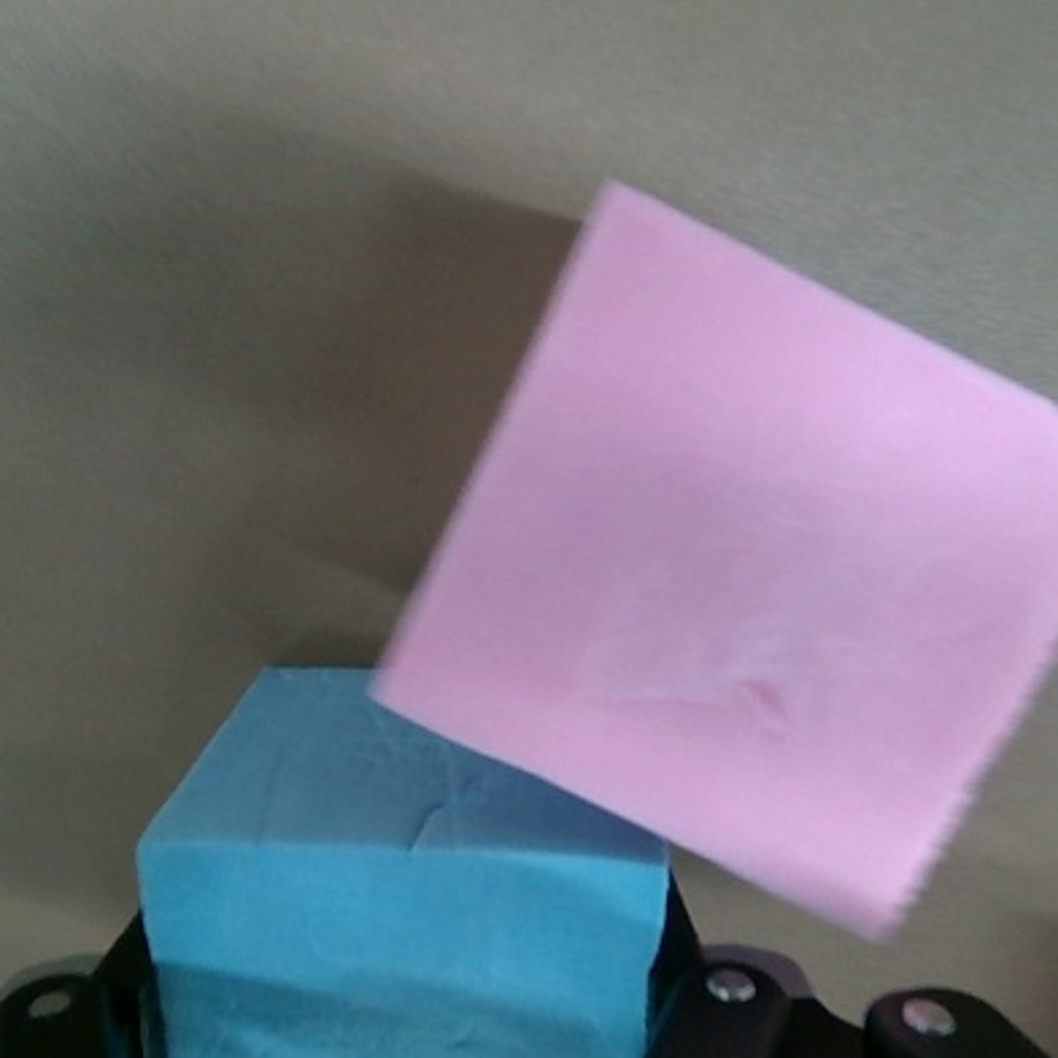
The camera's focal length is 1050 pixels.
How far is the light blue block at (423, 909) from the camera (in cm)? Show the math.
Physical size ≈ 5.7 cm
Edges: (144, 909), (662, 909)
Size in pixels = 662 - 144 = 518 px
Depth = focal length · physical size / size in pixels = 1050 · 5.7 / 518 = 11.6 cm
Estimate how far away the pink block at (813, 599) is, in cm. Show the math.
Physical size ≈ 6.1 cm
Edges: (492, 439), (1023, 704)
Size in pixels = √((1023 - 492)² + (704 - 439)²) = 593 px
Depth = focal length · physical size / size in pixels = 1050 · 6.1 / 593 = 10.8 cm
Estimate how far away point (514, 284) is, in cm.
15.9
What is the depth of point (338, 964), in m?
0.115
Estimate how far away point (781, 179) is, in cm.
15.4
